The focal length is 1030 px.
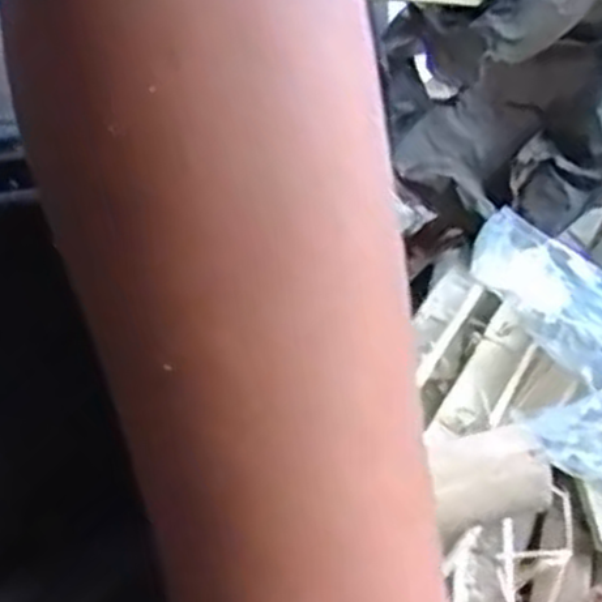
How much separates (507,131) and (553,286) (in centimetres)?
14.9

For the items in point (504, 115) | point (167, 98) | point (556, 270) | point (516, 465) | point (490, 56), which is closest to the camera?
point (167, 98)

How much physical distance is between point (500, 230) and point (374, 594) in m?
0.328

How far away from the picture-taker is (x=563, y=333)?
52.6cm

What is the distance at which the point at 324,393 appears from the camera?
0.190m

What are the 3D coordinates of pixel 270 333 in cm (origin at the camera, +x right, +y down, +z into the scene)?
(-0.5, 0.6, 18.7)

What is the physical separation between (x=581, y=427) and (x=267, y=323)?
0.325m

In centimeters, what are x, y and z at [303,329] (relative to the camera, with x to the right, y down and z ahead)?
(0.1, 0.5, 18.8)

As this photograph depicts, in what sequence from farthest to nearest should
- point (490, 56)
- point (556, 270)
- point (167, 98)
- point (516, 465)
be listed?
point (490, 56)
point (556, 270)
point (516, 465)
point (167, 98)

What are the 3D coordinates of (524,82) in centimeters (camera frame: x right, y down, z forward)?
(13.6, -13.3, 62.2)

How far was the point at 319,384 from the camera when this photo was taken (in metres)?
0.191

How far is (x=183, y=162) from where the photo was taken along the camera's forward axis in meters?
0.183

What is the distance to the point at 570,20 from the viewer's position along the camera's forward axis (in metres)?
0.586

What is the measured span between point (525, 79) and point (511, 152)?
0.045 meters

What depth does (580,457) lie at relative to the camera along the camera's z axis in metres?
0.468

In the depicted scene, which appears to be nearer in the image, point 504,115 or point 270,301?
point 270,301

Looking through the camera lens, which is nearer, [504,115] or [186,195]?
[186,195]

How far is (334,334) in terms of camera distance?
0.190m

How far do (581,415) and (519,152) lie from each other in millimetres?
191

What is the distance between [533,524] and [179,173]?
1.015 ft

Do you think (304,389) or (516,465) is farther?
(516,465)

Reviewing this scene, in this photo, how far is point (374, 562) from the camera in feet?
0.624

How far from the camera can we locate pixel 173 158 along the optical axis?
0.602ft
